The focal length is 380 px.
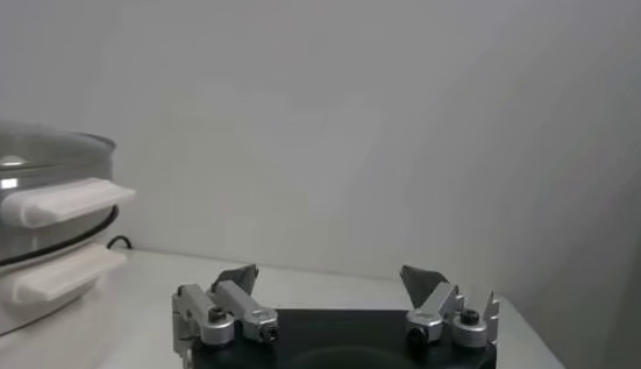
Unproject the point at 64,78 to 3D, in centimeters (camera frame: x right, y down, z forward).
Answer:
(-42.9, -17.7, 62.4)

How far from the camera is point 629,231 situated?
0.597 metres

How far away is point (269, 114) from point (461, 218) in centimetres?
34.8

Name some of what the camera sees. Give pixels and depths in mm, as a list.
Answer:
- steamer (6, 235): 258 mm

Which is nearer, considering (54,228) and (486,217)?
(54,228)

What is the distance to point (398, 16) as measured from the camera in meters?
0.559

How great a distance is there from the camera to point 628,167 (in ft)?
1.893

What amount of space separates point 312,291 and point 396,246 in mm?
157

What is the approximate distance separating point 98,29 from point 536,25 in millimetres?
674

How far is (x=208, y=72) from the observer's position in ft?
1.966

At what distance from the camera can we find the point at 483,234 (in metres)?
0.617

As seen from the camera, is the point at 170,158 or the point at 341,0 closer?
the point at 341,0

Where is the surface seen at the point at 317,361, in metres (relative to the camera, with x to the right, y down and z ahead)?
(-0.001, 0.061, 0.132)

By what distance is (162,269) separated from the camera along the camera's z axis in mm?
607

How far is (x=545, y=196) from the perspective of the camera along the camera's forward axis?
59.7 cm

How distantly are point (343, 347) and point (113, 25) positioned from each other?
0.656 m

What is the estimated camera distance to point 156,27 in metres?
0.595
